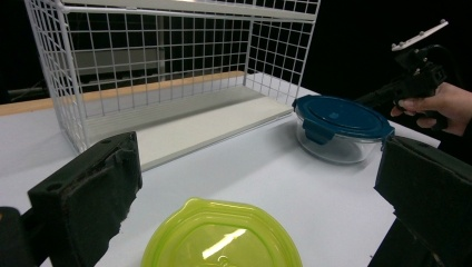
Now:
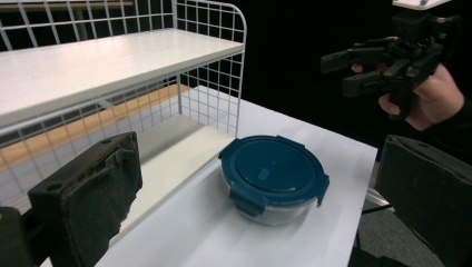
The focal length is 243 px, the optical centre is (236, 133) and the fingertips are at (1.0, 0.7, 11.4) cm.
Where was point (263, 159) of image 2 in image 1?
[333, 107]
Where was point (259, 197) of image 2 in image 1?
[330, 126]
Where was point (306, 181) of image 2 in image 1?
[372, 127]
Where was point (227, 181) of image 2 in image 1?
[300, 117]
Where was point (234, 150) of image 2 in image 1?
[307, 100]
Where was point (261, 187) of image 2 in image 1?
[331, 122]
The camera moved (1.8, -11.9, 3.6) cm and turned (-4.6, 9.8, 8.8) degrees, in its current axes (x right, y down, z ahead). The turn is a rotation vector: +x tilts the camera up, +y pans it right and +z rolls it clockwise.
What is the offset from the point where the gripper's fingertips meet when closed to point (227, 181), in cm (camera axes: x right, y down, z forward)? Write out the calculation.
Same point in image 1: (300, 117)
Lens distortion: small
Without the rotation = (300, 117) rotated by (4.6, -9.8, -8.8) degrees = (253, 92)
Disparity in y = 92 - 181 = -89 px
Pixels from centre = 92 - 133 = -41 px
Depth = (focal length * move down - pixels from centre * move ahead) / disparity = (243 * (-11.9) - (-41) * 3.6) / (-89) = (-2891.7 - (-147.6)) / (-89) = -2744.1 / (-89) = 30.8 cm
Right of the camera = (x - centre x) * depth / focal length = (227 - 236) * 30.8 / 243 = -1.1 cm
Down from the camera = (y - centre y) * depth / focal length = (181 - 133) * 30.8 / 243 = 6.1 cm
From the fingertips = (right, down, depth) - fingertips = (-1.1, 6.1, 30.8) - (1.0, 0.7, 11.4) = (-2.1, 5.4, 19.4) cm
Between the fingers? no
